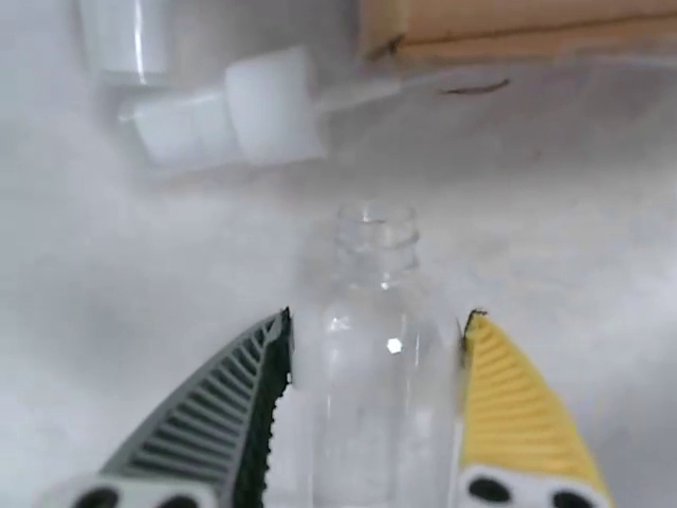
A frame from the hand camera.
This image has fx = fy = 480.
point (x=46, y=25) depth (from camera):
4.6 inches.
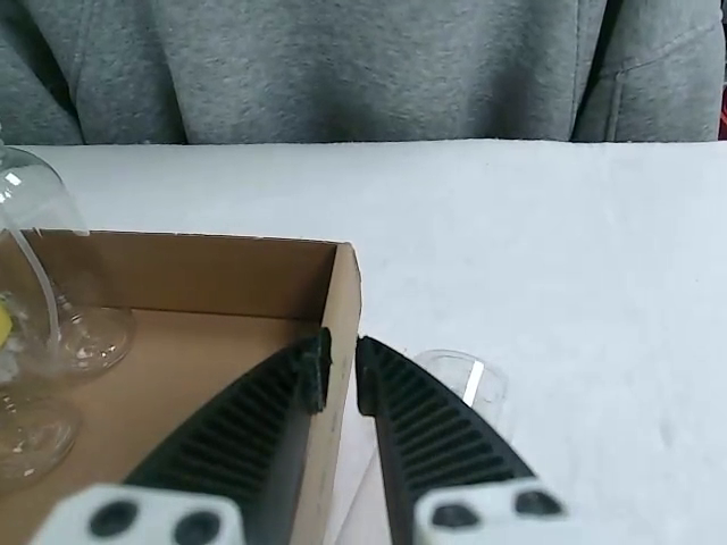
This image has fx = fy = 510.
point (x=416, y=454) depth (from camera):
3.6 inches.
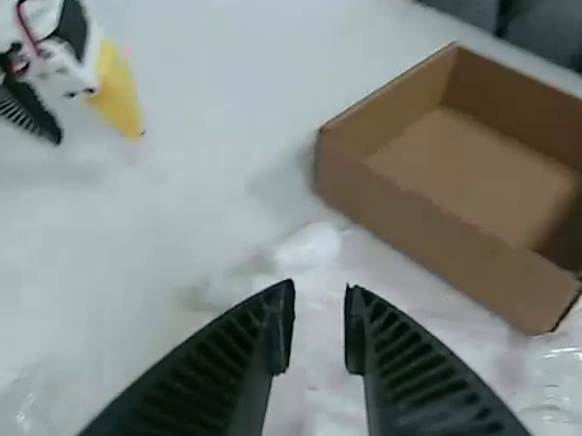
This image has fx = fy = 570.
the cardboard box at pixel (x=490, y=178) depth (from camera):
14.5 inches.
